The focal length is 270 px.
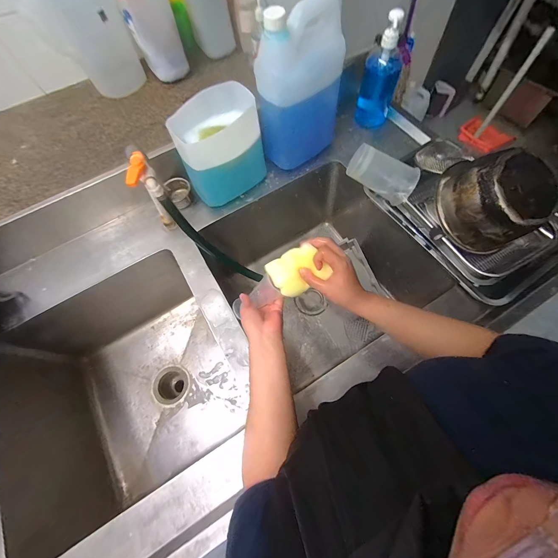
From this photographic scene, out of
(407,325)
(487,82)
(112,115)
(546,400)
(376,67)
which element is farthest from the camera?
(487,82)

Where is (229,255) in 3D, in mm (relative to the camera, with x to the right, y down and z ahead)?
(-172, -84, 942)

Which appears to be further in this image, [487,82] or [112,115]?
[487,82]

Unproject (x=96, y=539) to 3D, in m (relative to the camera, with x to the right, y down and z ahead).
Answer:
(-0.299, 0.427, 0.450)

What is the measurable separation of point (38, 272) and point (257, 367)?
2.071ft

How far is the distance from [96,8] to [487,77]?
7.650ft

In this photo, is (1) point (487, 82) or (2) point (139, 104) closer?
(2) point (139, 104)

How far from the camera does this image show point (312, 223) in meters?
1.013

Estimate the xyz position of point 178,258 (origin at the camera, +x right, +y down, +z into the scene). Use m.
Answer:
(-0.245, -0.049, 0.660)

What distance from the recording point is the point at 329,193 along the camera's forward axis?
85.1 centimetres

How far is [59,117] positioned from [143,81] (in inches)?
11.42

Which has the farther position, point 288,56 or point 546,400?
point 288,56

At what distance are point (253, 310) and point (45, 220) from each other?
0.604 m

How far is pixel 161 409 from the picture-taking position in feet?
2.633

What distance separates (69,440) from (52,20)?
44.29 inches

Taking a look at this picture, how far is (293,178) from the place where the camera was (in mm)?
751

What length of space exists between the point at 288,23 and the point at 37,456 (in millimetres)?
1103

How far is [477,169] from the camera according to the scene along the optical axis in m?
0.477

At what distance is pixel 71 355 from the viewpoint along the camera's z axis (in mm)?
815

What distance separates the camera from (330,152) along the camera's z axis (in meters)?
0.752

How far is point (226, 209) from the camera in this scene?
72.4cm

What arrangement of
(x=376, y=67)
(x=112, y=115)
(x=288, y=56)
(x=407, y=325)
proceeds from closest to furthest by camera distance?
(x=407, y=325) → (x=288, y=56) → (x=376, y=67) → (x=112, y=115)

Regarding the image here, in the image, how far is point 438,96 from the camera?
1.911 meters
